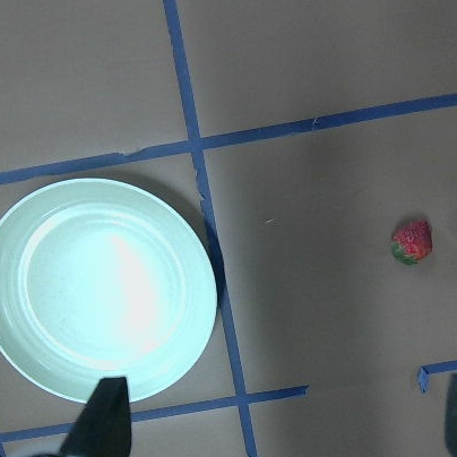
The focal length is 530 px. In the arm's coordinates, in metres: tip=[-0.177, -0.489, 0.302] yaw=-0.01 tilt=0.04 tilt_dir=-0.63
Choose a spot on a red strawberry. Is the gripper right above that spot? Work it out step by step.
Red strawberry: pixel (412, 246)
Spot straight below the gripper: (259, 227)
Offset right in the image: about 0.123 m
Offset up in the image: about -0.014 m
Image right, in the arm's axes = (cos(yaw), sin(yaw)) = (cos(-0.01), sin(-0.01)) = (1.000, -0.010)
Image up, in the arm's axes = (-sin(yaw), cos(yaw)) = (0.010, 1.000)
Move = offset right * image right + offset up * image up = 0.123 * (1.000, -0.010) + (-0.014) * (0.010, 1.000) = (0.123, -0.015) m
Goal = tip + move = (-0.177, -0.489) + (0.123, -0.015) = (-0.054, -0.504) m
Distance to move = sqrt(0.123^2 + (-0.015)^2) = 0.124 m
Lined up (within 0.02 m)? 0.124 >= 0.02, so no
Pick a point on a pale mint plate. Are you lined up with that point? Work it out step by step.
Pale mint plate: pixel (97, 289)
Spot straight below the gripper: (259, 227)
Offset right in the image: about -0.140 m
Offset up in the image: about -0.051 m
Image right, in the arm's axes = (cos(yaw), sin(yaw)) = (cos(-0.01), sin(-0.01)) = (1.000, -0.010)
Image up, in the arm's axes = (-sin(yaw), cos(yaw)) = (0.010, 1.000)
Move = offset right * image right + offset up * image up = -0.140 * (1.000, -0.010) + (-0.051) * (0.010, 1.000) = (-0.141, -0.050) m
Goal = tip + move = (-0.177, -0.489) + (-0.141, -0.050) = (-0.318, -0.539) m
Distance to move = sqrt((-0.141)^2 + (-0.050)^2) = 0.150 m
Lined up (within 0.02 m)? 0.150 >= 0.02, so no
